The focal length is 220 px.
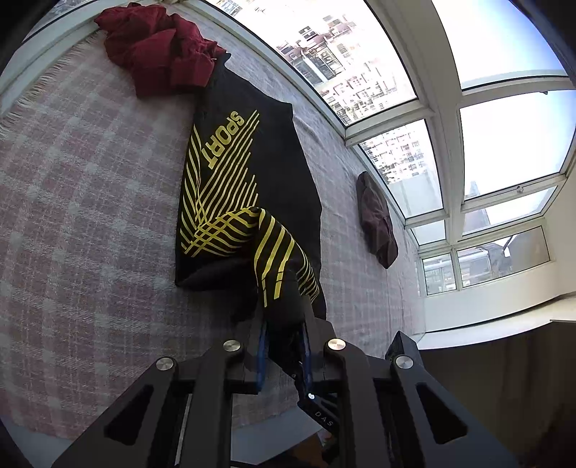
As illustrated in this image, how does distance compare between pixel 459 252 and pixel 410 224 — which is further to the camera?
pixel 459 252

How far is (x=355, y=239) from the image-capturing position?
508 millimetres

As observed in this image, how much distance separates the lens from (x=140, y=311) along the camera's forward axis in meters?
0.141

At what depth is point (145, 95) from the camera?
0.160m

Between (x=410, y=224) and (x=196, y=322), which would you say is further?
(x=410, y=224)

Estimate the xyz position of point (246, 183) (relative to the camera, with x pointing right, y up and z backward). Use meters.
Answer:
(-0.047, 0.074, -0.262)

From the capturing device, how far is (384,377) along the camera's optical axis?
64mm

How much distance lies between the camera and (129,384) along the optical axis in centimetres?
11.2

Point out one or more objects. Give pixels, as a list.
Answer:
- wide window [504,144]

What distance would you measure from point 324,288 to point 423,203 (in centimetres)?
111.2

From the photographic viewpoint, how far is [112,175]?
0.455 feet

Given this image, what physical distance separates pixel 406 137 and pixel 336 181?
0.445m

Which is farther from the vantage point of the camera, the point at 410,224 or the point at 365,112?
the point at 410,224

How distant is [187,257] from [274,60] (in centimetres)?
51.3

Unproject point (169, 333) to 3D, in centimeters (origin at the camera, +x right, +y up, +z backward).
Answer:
(-9.4, -7.3, -15.4)

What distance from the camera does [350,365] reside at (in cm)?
6.6

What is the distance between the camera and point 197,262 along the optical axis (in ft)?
0.567

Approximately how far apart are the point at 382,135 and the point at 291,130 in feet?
1.620
